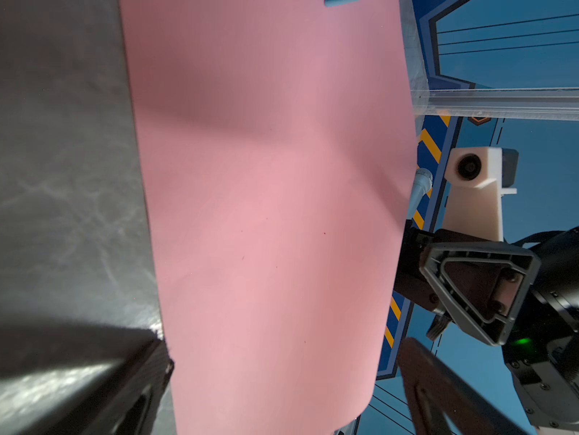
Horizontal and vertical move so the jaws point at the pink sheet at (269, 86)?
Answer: Approximately 0.007 m to the left and 0.086 m up.
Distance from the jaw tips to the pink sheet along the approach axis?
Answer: 0.056 m ahead.
